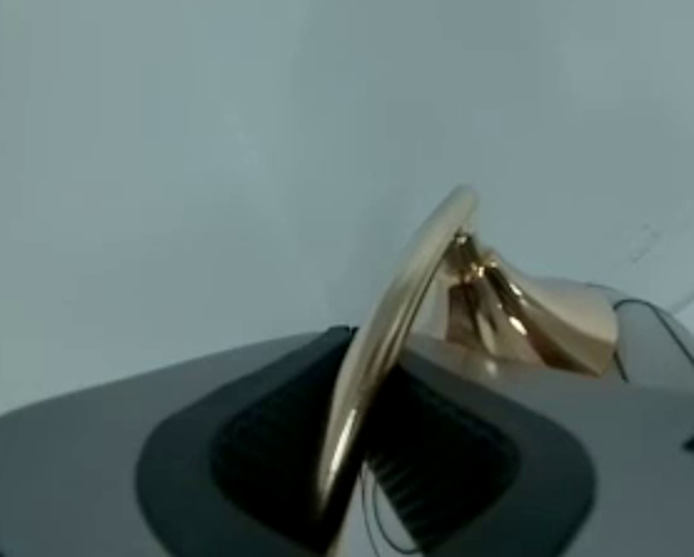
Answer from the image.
camera depth of pixel x=111, y=188 (cm) = 22.9
more distant of pixel x=460, y=176 / pixel x=8, y=16 = pixel x=460, y=176
depth at pixel x=373, y=146 (cm) = 39.4
depth at pixel x=665, y=188 (cm) = 41.0
d(pixel x=515, y=136, pixel x=111, y=188) (cm) = 40.3
